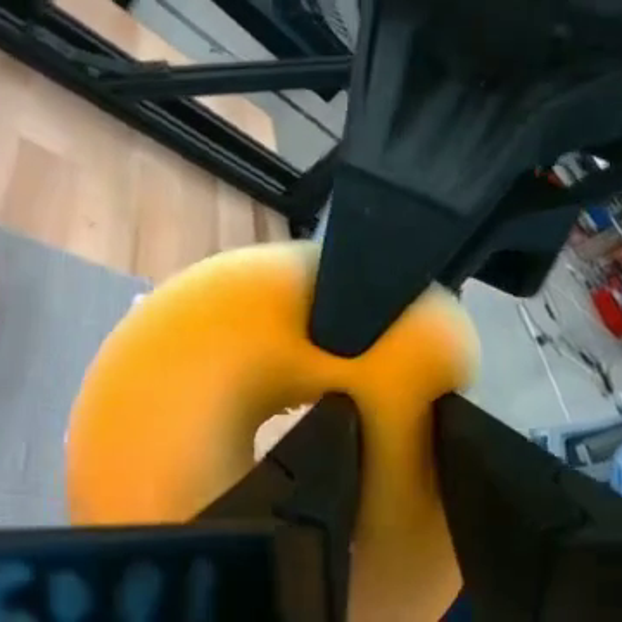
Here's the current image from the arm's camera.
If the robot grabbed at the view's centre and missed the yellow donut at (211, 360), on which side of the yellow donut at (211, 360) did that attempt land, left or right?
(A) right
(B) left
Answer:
(A)
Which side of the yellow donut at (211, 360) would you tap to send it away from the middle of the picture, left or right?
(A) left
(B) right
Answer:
(B)
